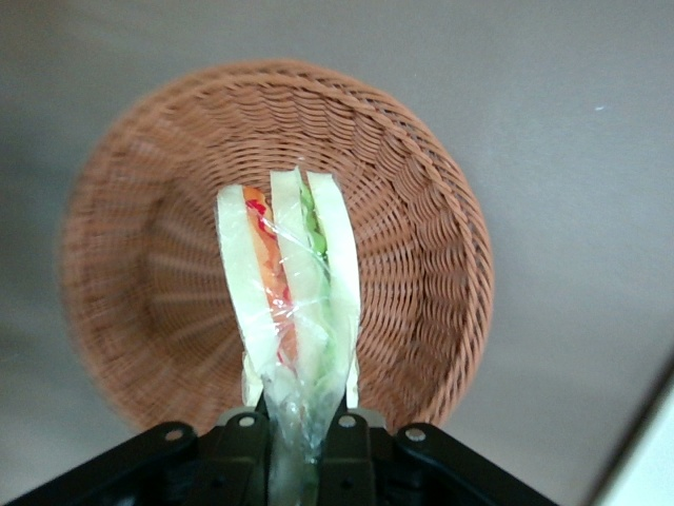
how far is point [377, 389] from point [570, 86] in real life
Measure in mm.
approx. 258 millimeters
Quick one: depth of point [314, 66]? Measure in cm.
approx. 24.2 centimeters
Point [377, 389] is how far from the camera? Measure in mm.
approx. 314 millimeters
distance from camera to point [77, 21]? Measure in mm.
approx. 300 millimeters
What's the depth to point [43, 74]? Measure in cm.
approx. 31.0 centimeters
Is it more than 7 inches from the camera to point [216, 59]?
yep
